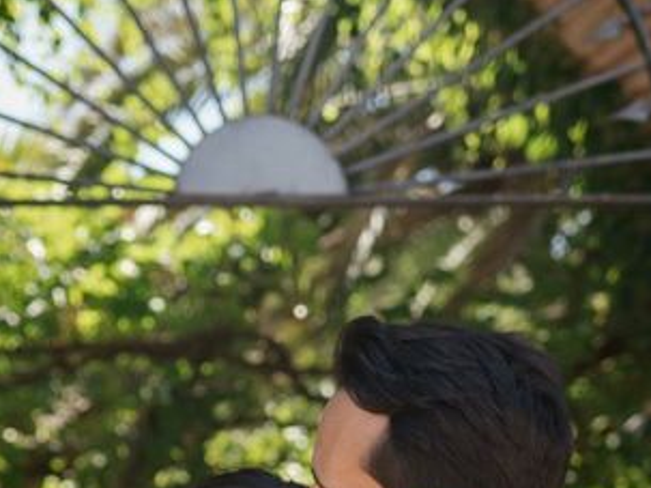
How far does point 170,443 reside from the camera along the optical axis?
10860 millimetres

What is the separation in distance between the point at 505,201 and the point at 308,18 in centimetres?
516

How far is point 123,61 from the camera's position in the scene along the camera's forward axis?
15187 mm

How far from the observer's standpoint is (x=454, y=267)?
11.8 metres

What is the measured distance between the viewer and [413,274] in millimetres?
12471

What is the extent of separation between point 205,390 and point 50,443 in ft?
4.85

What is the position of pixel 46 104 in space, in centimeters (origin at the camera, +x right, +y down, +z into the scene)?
(-151, -75, 1290)

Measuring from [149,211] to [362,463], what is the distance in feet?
35.7

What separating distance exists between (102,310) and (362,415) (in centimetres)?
824

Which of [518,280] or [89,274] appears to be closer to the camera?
[89,274]

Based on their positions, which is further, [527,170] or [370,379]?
[527,170]

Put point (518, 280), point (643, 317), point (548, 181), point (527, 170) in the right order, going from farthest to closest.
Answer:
1. point (518, 280)
2. point (548, 181)
3. point (643, 317)
4. point (527, 170)

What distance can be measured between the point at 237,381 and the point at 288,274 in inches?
21.6

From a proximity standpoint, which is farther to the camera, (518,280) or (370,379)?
(518,280)

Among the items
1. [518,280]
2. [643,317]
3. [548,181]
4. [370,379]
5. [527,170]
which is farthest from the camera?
[518,280]

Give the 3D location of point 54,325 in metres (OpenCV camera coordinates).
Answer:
(-1.28, 0.39, 11.35)

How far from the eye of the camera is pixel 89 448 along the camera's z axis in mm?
11664

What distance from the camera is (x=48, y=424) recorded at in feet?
41.0

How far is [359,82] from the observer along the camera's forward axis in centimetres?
1001

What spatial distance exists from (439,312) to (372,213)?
2.56 feet

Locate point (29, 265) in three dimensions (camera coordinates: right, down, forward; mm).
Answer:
(-1484, 108, 11970)

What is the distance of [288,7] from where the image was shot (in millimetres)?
10803

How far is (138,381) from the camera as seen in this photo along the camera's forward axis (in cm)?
1136
